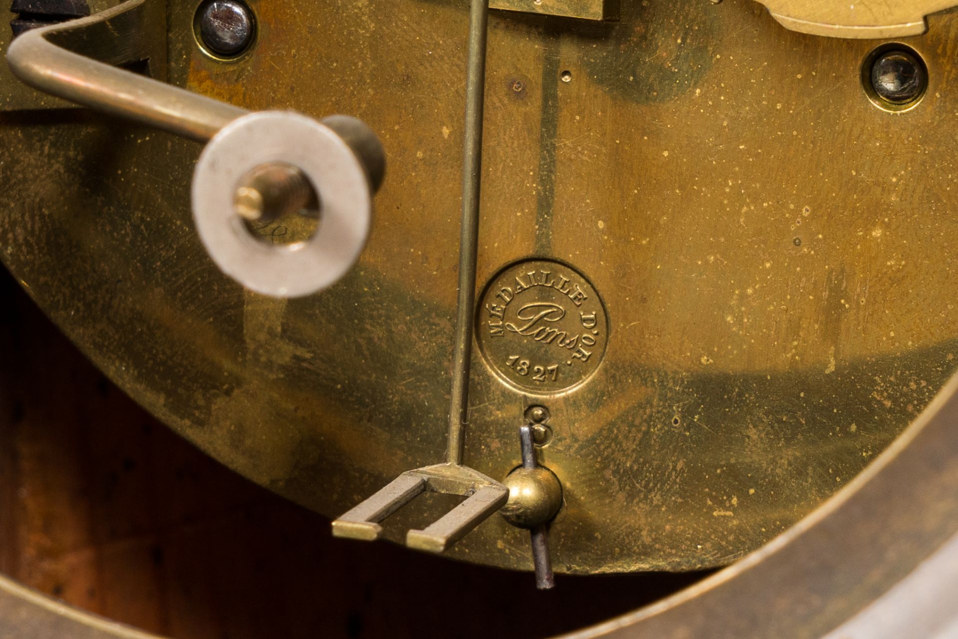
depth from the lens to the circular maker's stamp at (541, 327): 10.9 cm
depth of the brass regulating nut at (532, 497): 10.7 cm
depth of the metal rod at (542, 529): 10.8 cm
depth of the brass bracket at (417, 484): 10.0 cm
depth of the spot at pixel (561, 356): 10.9 cm
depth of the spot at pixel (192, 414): 11.5 cm
